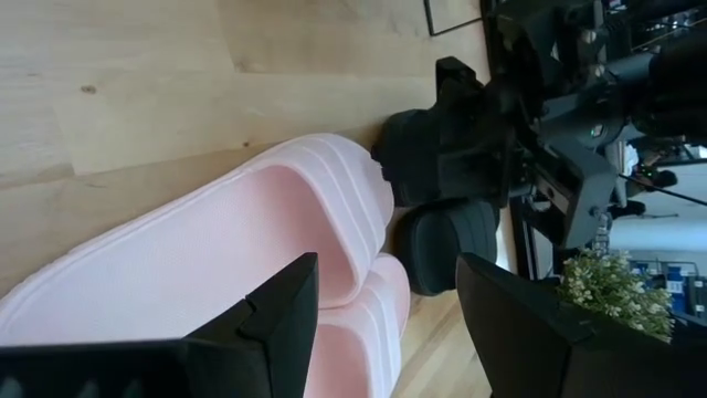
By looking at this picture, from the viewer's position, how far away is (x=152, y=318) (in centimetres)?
16.3

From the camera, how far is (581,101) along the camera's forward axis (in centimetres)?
21.5

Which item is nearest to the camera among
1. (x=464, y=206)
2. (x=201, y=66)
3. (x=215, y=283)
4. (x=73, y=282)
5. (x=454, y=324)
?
(x=73, y=282)

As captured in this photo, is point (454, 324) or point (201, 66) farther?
point (454, 324)

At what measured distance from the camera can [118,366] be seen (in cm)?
3.6

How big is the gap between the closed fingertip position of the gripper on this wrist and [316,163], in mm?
100

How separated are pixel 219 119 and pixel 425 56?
309 mm

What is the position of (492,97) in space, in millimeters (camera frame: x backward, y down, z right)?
(-236, -69, 90)

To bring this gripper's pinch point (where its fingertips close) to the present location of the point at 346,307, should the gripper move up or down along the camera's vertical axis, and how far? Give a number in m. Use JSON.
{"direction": "down", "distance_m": 0.043}

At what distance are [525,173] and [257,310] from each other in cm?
18.8

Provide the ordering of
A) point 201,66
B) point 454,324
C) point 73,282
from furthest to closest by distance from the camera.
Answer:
point 454,324
point 201,66
point 73,282

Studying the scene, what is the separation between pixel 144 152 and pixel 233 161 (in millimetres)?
51

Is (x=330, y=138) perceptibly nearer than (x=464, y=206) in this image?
Yes

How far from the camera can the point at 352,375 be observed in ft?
0.677

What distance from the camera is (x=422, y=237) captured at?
342 mm

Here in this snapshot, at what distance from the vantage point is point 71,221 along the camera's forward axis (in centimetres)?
15.3

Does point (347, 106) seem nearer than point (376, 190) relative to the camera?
No

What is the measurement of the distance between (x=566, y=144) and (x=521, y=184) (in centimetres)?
4.3

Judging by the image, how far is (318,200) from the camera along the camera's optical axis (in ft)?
0.610

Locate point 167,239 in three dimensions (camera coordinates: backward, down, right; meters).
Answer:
(-0.164, 0.017, -0.087)

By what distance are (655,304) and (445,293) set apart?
0.293m

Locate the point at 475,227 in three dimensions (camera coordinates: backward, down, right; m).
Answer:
(-0.372, 0.025, 0.124)

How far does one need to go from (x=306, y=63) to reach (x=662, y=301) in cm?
54.4

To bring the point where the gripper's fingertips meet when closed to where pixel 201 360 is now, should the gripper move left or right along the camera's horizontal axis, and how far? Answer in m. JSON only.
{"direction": "left", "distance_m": 0.027}

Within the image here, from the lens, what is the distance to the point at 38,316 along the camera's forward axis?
0.141m

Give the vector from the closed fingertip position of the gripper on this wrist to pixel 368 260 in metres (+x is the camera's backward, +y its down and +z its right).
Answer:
(-0.108, 0.016, -0.003)

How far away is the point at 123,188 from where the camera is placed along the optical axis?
0.556 ft
